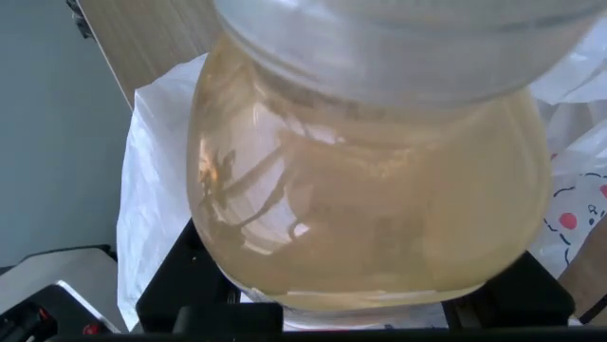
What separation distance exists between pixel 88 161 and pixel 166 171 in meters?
0.902

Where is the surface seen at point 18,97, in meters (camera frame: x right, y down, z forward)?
(-0.861, -0.214, 0.937)

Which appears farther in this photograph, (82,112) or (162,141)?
(82,112)

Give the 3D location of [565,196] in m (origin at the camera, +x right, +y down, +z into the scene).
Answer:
(0.173, 0.019, 0.196)

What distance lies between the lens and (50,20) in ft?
3.450

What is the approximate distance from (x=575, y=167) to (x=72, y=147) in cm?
110.6

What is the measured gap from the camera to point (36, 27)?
103.5 centimetres

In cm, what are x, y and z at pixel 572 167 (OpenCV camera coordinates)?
(18.4, 0.0, 20.3)

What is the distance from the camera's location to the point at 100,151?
0.906 metres

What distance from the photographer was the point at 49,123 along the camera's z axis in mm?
921

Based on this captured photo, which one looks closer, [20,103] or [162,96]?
[162,96]

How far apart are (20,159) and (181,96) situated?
0.992 metres

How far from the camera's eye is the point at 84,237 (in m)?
0.813

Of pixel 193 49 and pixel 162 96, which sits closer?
pixel 162 96

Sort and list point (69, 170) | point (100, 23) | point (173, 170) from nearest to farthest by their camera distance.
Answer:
point (173, 170)
point (100, 23)
point (69, 170)

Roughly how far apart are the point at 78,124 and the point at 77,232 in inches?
13.08

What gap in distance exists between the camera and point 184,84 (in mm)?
188

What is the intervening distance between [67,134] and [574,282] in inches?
45.18

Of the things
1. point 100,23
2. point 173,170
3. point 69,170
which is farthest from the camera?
point 69,170

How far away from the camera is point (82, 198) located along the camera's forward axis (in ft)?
2.791

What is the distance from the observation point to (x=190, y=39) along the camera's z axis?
268 mm

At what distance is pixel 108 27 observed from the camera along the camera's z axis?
26.2 centimetres
